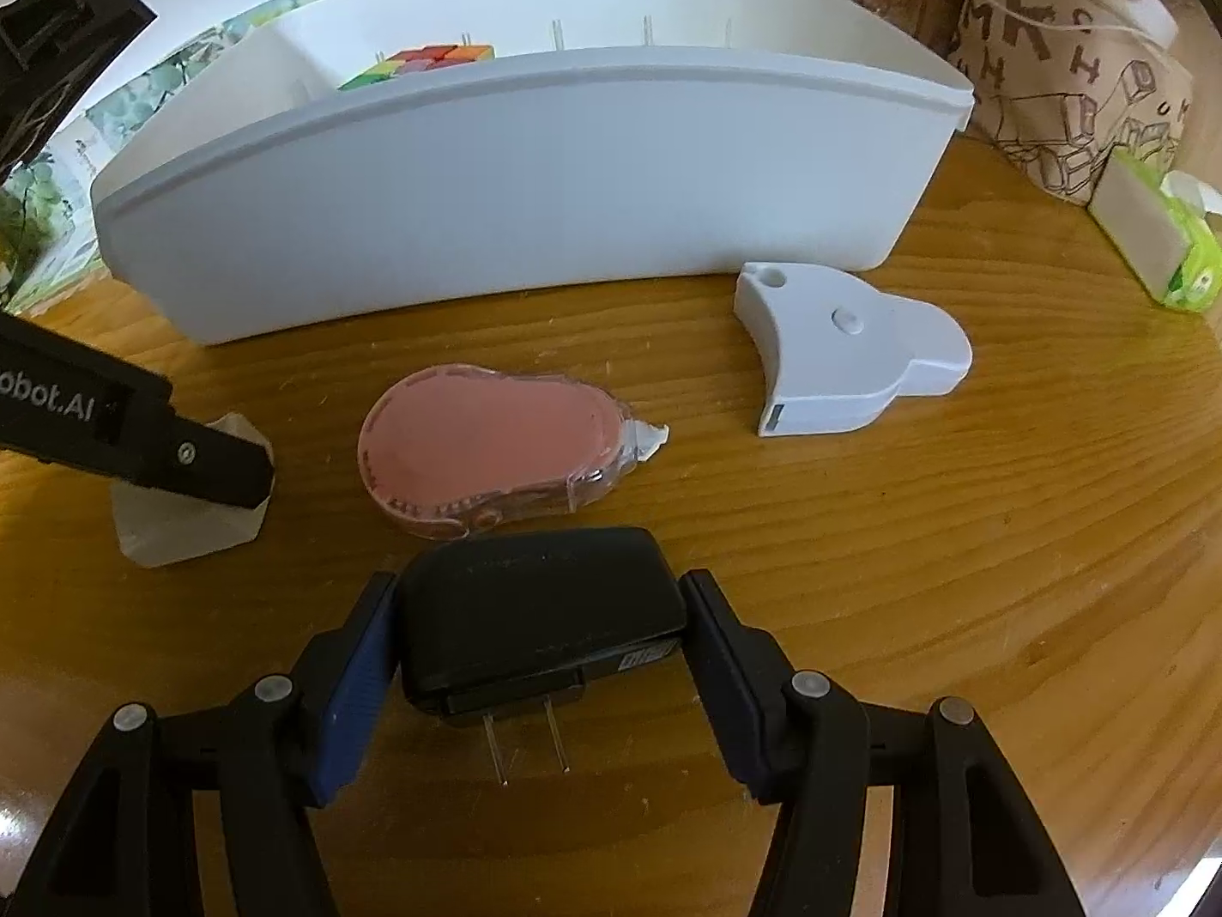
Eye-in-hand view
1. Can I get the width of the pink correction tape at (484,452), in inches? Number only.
1.6
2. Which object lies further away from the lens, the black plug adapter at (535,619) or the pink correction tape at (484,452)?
pink correction tape
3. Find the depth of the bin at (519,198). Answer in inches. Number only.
5.5
